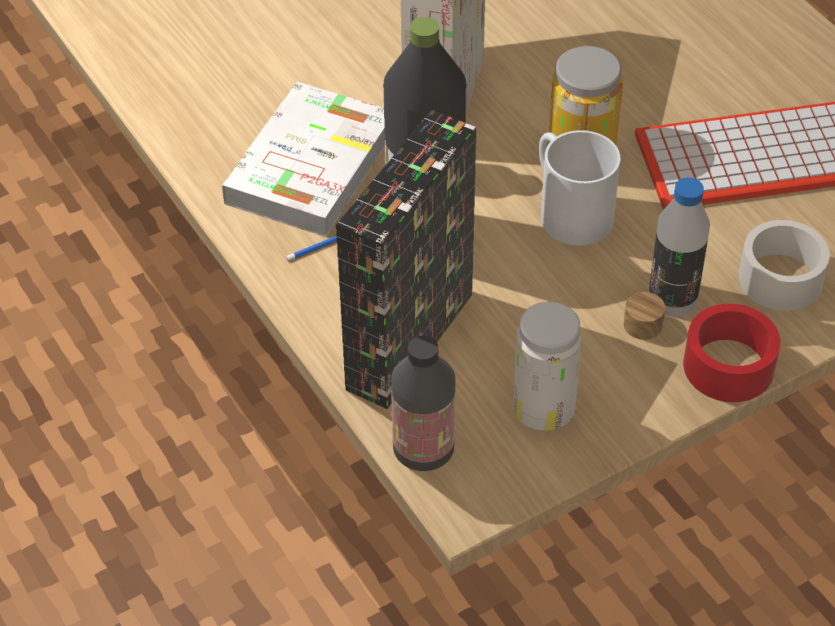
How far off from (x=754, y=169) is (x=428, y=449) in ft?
1.88

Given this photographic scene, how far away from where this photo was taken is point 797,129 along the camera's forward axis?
2.21m

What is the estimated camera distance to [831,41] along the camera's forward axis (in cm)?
234.5

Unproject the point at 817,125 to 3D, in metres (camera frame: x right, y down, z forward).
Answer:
(0.481, -0.225, 2.219)

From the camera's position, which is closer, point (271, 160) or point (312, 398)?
point (271, 160)

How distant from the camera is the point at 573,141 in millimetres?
2103

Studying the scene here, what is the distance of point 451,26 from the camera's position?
2.06 m

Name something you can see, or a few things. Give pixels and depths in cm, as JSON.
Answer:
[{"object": "jar", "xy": [586, 92], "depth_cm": 207.9}]

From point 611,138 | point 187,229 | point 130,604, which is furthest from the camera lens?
point 187,229

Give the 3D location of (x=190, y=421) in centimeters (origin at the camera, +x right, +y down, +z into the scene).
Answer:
(-35.0, 16.6, 283.9)

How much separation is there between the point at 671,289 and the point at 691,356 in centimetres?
9.2

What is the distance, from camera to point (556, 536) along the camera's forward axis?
2.70 metres

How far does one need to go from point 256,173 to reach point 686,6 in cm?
63.3

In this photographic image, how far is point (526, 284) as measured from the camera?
2078 mm

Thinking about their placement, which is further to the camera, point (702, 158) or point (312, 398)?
point (312, 398)

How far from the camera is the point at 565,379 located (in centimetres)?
187.7

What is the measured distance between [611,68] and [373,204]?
0.43 meters

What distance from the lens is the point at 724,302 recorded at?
2.06 metres
